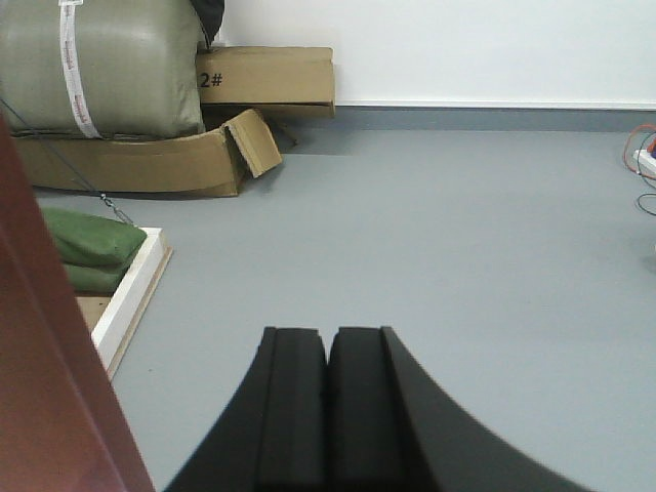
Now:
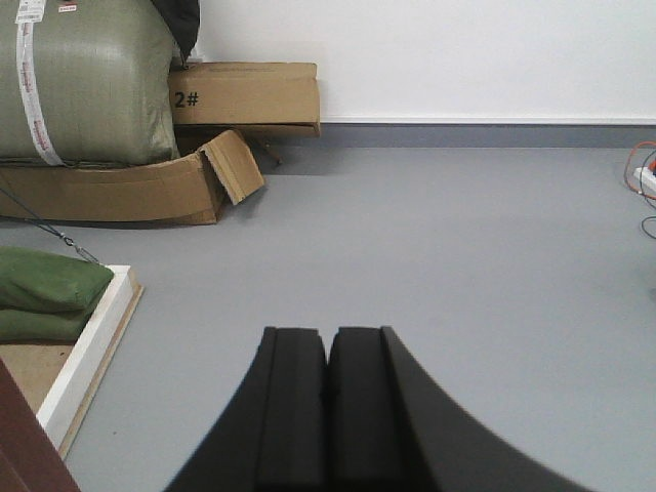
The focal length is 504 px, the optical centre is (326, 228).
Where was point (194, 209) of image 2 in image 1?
[217, 181]
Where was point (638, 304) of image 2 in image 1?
[629, 271]
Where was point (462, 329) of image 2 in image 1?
[464, 289]
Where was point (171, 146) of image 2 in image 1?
[198, 121]
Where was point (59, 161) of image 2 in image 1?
[96, 133]
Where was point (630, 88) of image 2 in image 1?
[631, 74]
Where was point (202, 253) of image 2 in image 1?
[225, 221]
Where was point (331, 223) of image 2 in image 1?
[344, 197]
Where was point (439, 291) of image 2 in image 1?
[443, 257]
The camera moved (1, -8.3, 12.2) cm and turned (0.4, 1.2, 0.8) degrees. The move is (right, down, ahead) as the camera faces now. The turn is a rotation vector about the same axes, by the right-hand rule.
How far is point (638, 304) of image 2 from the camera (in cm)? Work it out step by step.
Match in image 1: (629, 271)
Lens distortion: small
Without the rotation = (629, 271) rotated by (-0.4, -1.2, -0.8) degrees = (616, 270)
Shift in y = 270 − 304 = -34 px
Pixels from centre = 270 − 228 = 42 px
Depth = (focal length × move down − pixels from centre × move ahead) ÷ shift = (504 × (-8.3) − 42 × 12.2) ÷ (-34) = (-4183.2 − 512.4) ÷ (-34) = -4695.6 ÷ (-34) = 138.1 cm
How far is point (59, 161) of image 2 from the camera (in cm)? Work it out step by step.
Match in image 1: (96, 133)
Lens distortion: small
Without the rotation = (96, 133) rotated by (-0.4, -1.2, -0.8) degrees = (82, 139)
Shift in x = 82 − 59 = 23 px
Pixels from centre = 82 − 326 = -244 px
Depth = (focal length × move right − pixels from centre × move ahead) ÷ shift = (504 × 1 − (-244) × 12.2) ÷ 23 = (504 − (-2976.8)) ÷ 23 = 3480.8 ÷ 23 = 151.3 cm
